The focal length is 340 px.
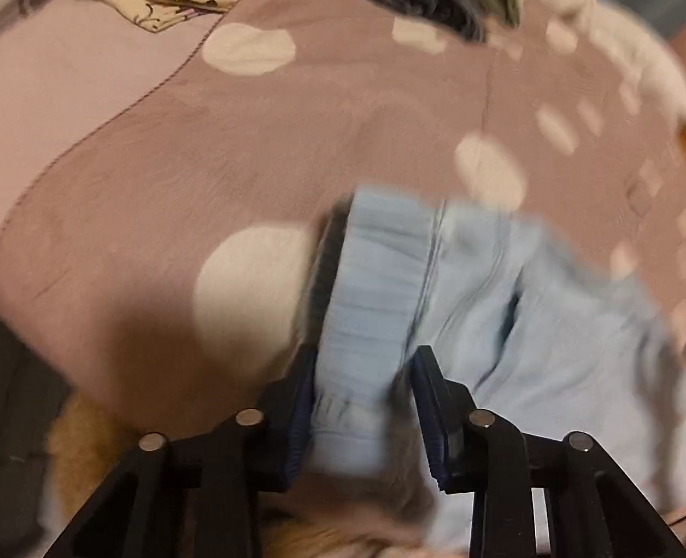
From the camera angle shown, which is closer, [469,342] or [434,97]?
[469,342]

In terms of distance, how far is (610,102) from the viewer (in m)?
0.41

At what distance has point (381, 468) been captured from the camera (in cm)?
11.1

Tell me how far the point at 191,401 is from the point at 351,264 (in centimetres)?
8.3

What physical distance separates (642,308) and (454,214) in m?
0.22

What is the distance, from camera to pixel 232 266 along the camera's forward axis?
140 mm

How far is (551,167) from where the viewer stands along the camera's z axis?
0.27 metres

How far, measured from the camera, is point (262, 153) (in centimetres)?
16.5

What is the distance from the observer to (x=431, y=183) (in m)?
0.20

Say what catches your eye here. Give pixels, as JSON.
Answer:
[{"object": "white plush toy", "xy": [637, 52]}]

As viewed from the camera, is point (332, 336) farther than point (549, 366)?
No

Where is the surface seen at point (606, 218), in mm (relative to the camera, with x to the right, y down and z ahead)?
(280, -63, 276)

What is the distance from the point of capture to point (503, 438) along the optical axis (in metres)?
0.07

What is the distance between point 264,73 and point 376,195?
0.13m

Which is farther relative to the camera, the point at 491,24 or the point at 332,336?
the point at 491,24

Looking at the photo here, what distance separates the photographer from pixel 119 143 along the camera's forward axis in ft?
0.46

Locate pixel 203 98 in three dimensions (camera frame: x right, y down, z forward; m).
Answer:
(-0.084, -0.105, 0.166)

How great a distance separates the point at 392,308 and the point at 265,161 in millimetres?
102
